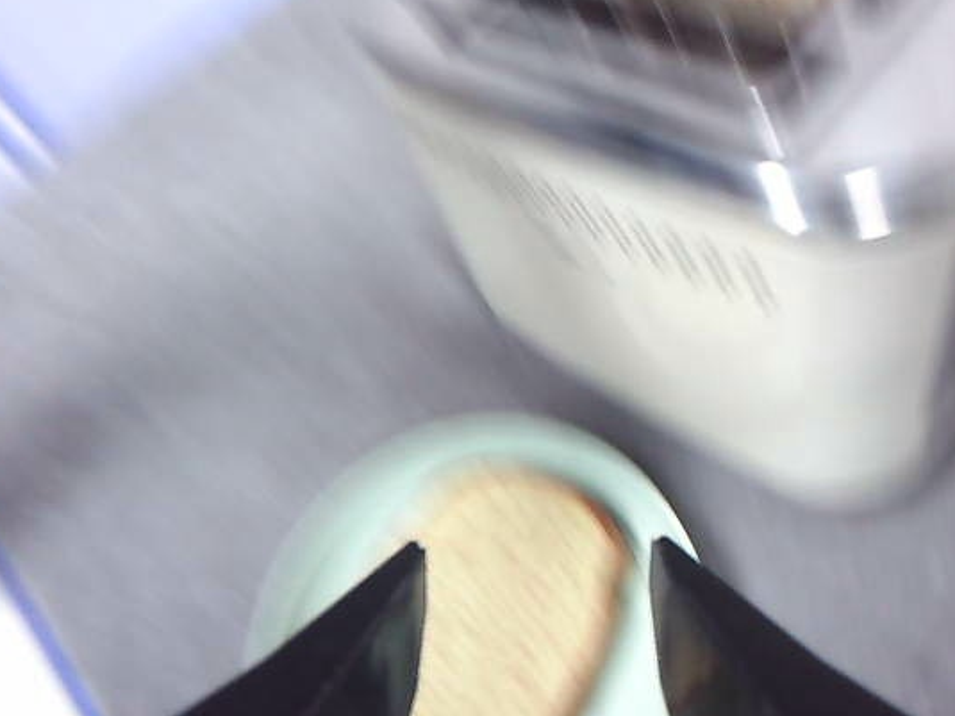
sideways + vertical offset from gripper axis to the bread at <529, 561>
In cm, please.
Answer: 0.2 cm left, 13.0 cm down
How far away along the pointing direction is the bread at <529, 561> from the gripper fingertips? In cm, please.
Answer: 19.0 cm
